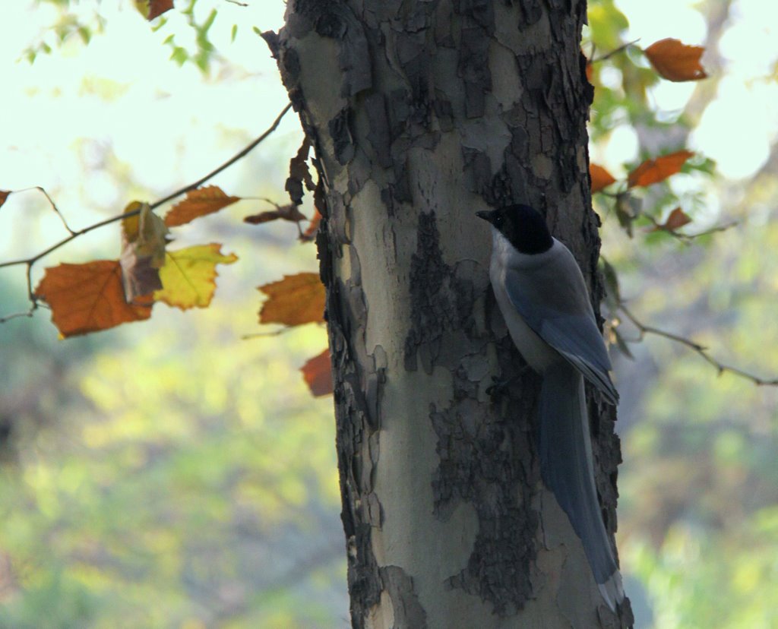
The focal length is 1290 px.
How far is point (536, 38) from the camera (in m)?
0.954
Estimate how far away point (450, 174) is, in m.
0.928
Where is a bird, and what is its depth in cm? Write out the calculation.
Location: (559, 362)
Endpoints: (522, 203), (612, 608)
Size in the image = √((612 - 522)² + (608 - 203)²) = 415 px
Physical size ≈ 29.6 cm
Distance from the camera = focal length · physical size / size in the image = 1290 · 29.6 / 415 = 92.0 cm
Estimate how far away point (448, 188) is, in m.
0.928
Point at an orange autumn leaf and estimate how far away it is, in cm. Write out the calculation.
Location: (88, 298)
Endpoints: (35, 289), (150, 308)
Size in the image = √((150 - 35)² + (308 - 289)²) = 117 px
Physical size ≈ 10.4 cm
Distance from the camera = focal length · physical size / size in the image = 1290 · 10.4 / 117 = 114.7 cm
